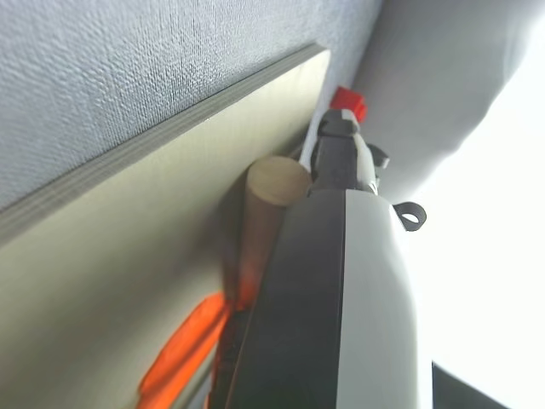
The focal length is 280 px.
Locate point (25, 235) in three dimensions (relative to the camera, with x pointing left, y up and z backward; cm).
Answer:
(4.0, -0.3, -4.2)

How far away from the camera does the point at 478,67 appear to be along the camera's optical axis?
0.534 feet

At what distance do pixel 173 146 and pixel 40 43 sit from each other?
0.027 metres

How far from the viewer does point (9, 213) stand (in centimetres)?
4.1

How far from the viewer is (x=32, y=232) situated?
0.139ft

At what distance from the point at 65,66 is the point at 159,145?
0.065 ft

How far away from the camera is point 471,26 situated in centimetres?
15.3

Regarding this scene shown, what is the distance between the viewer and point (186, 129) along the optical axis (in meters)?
0.061

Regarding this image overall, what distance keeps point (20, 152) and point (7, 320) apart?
2.9cm

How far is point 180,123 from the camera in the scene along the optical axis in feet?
0.201

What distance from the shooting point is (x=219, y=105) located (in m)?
0.069

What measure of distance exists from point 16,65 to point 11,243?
0.080ft

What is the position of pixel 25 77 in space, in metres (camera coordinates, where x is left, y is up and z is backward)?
(0.034, 0.018, -0.035)

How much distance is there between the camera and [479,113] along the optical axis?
0.584 feet

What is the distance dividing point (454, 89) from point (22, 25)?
0.198 meters

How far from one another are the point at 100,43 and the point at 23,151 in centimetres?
1.9

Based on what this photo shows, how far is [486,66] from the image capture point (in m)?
0.163

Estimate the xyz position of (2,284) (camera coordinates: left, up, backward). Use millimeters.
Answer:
(44, -10, -42)
